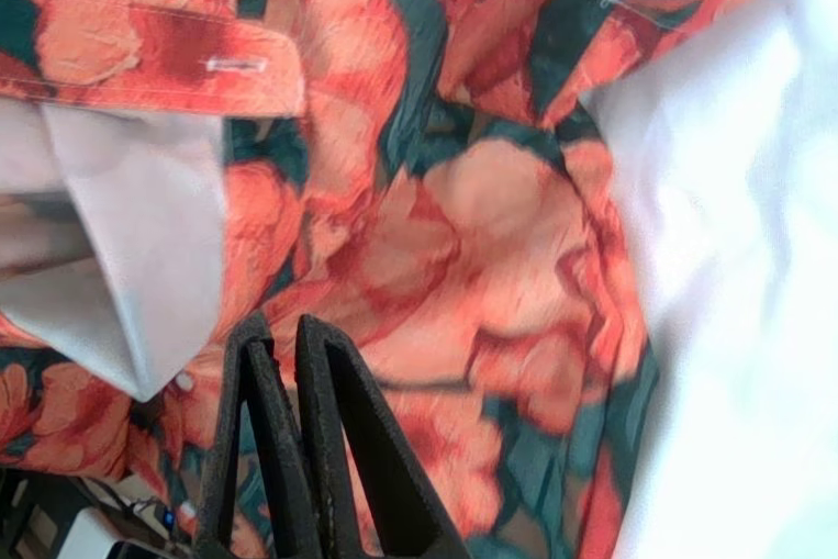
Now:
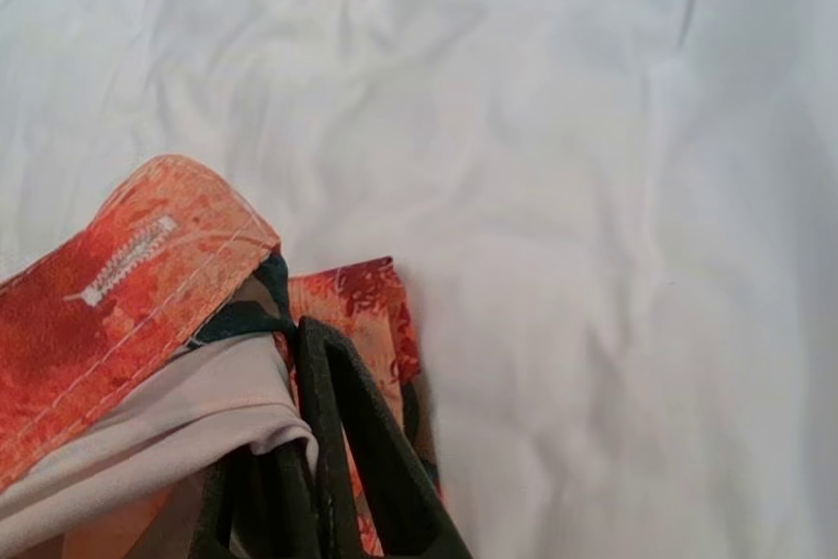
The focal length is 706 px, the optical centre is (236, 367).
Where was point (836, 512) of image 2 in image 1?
out of view
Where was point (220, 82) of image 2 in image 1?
out of view
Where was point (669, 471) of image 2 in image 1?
out of view
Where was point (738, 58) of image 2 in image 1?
out of view
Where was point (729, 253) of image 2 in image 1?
out of view
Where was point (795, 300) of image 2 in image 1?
out of view
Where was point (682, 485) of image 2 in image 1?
out of view
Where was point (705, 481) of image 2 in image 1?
out of view
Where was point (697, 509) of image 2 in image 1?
out of view
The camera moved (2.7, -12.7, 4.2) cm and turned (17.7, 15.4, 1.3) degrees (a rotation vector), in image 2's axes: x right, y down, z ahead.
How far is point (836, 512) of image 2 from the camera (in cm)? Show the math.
Match in image 1: out of view, so can't triangulate
Estimated depth ≈ 18.2 cm
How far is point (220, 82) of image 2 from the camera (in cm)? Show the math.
Match in image 1: out of view, so can't triangulate
Estimated depth ≈ 32.0 cm
